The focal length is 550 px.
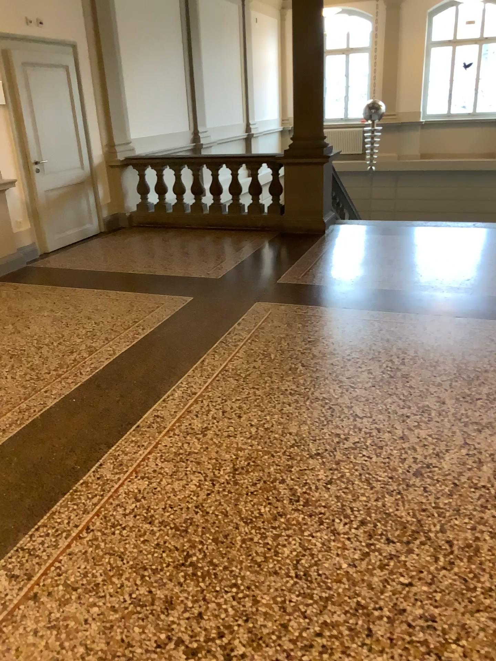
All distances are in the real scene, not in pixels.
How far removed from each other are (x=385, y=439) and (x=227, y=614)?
1.17 meters

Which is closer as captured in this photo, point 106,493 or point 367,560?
point 367,560

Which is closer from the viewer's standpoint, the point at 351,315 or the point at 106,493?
the point at 106,493

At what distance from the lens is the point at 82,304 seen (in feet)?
14.8

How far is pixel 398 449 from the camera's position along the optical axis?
2477 mm

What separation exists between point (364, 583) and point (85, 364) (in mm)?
2239

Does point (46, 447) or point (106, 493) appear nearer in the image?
point (106, 493)

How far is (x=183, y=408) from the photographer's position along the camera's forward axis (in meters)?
2.89

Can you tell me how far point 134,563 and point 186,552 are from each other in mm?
181

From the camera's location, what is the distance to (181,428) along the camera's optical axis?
2.71 m

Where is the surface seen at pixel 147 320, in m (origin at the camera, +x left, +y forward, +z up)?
(0.74, 4.10, 0.02)

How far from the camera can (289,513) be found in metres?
2.12

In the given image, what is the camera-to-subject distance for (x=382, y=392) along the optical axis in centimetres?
296

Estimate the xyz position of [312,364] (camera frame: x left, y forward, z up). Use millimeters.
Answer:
(-396, 3309, -246)

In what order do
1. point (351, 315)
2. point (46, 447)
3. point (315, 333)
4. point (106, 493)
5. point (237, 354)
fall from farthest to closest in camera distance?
point (351, 315)
point (315, 333)
point (237, 354)
point (46, 447)
point (106, 493)

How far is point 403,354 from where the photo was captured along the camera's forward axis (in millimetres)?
3389

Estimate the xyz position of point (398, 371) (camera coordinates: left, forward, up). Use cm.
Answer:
(-87, 317, -28)

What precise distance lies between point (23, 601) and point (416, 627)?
4.10 ft

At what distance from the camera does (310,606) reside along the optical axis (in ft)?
5.65

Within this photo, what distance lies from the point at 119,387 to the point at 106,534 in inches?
46.4

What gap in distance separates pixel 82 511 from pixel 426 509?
1.35m

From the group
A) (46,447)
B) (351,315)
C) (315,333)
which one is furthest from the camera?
(351,315)

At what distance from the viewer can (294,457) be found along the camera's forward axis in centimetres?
245
